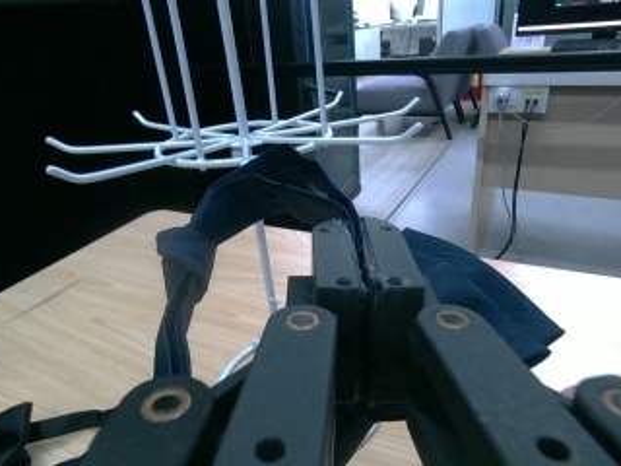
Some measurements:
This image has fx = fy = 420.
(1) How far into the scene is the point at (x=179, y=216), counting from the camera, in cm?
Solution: about 67.2 cm
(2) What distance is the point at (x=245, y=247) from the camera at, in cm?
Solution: about 55.6 cm
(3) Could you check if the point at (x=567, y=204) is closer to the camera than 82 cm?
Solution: no
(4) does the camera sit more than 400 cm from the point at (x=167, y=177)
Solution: no
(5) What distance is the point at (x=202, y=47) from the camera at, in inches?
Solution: about 54.0 in
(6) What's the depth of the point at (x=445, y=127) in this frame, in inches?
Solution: about 125.4 in
